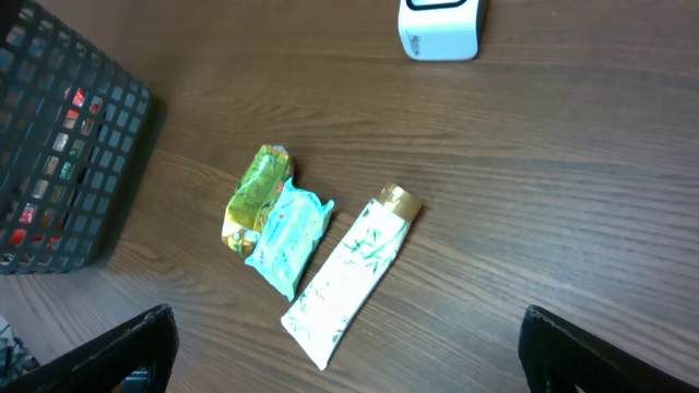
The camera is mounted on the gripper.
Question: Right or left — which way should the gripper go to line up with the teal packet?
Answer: left

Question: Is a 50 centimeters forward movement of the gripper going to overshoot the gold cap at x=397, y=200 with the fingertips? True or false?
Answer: true

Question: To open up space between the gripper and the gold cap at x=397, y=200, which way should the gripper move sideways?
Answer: left

